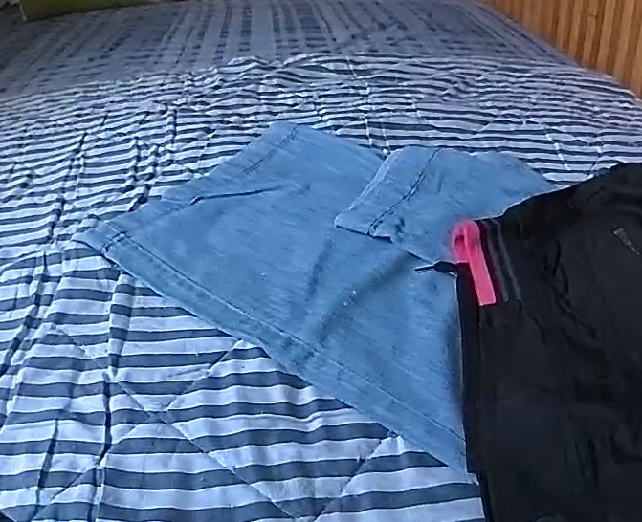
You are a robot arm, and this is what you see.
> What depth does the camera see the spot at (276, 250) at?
approx. 420 millimetres
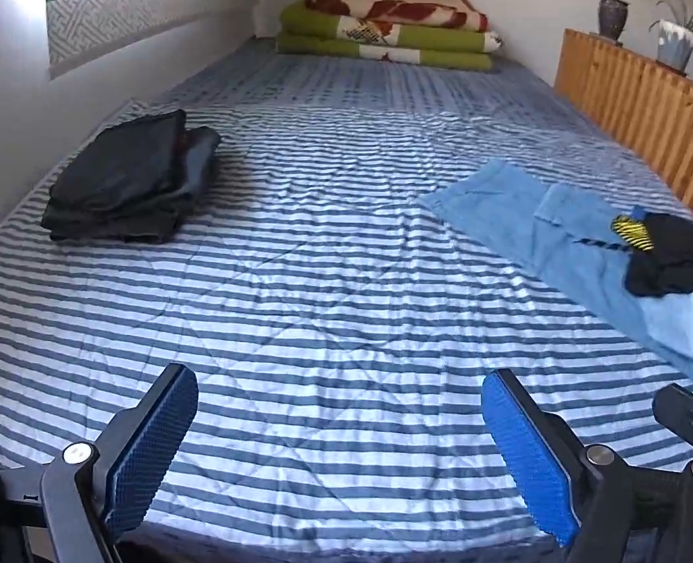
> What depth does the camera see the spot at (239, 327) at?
approx. 446 millimetres
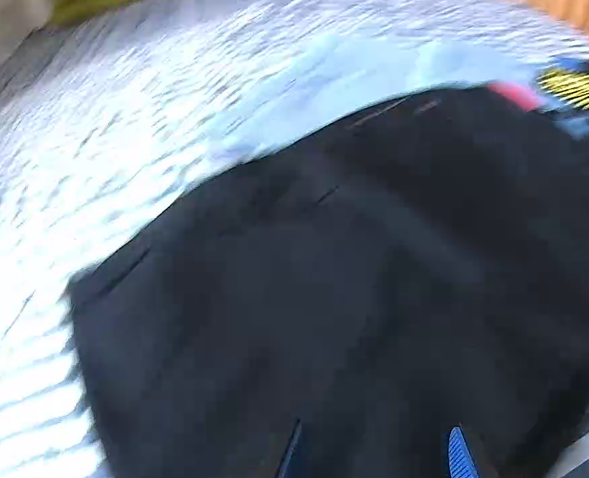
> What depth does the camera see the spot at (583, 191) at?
approx. 284 millimetres
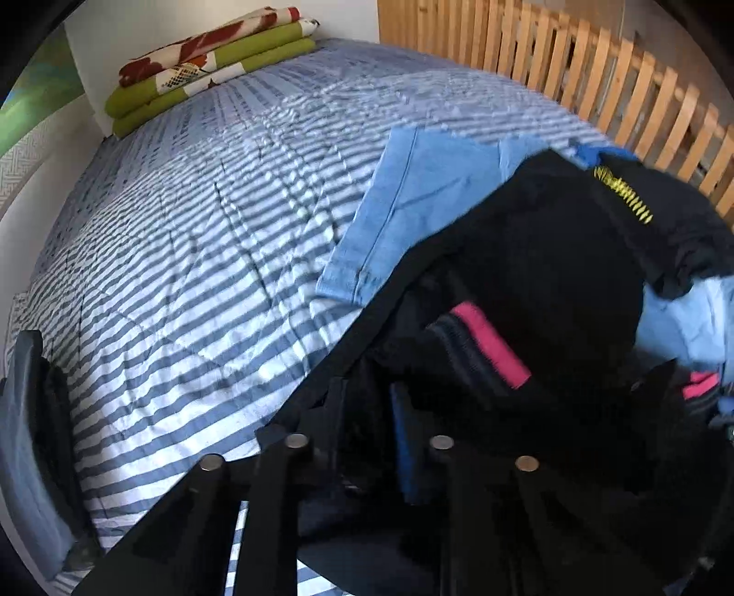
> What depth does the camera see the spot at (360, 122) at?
approx. 290 millimetres
